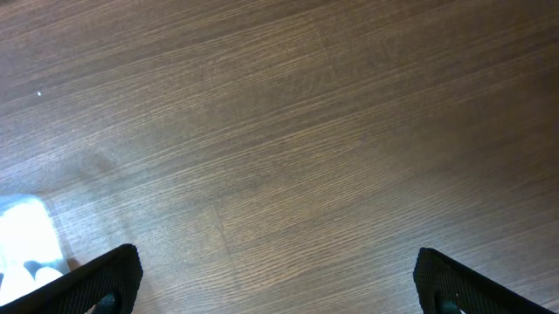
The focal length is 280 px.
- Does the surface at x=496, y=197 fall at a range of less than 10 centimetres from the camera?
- no
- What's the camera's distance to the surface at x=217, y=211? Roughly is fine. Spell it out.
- thirty centimetres
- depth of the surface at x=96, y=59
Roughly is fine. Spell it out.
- thirty centimetres
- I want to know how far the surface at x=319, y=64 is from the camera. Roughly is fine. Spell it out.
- thirty centimetres
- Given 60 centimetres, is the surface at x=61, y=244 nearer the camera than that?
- yes
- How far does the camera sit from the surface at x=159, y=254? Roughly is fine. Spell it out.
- thirty centimetres
